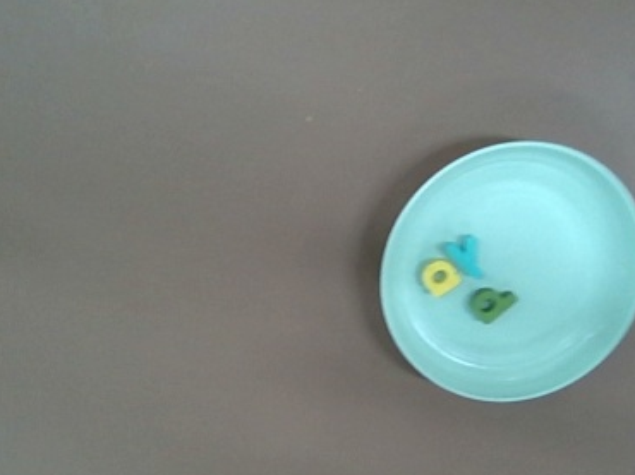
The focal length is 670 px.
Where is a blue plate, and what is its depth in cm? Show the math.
Location: (555, 225)
Edges: (514, 143), (514, 400)
Size in pixels = 400 − 143 = 257 px
True size ≈ 19.7 cm
Depth = focal length × true size ÷ size in pixels = 670 × 19.7 ÷ 257 = 51.4 cm
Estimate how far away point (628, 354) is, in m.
0.54
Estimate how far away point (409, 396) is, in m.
0.53
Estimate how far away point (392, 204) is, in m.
0.48
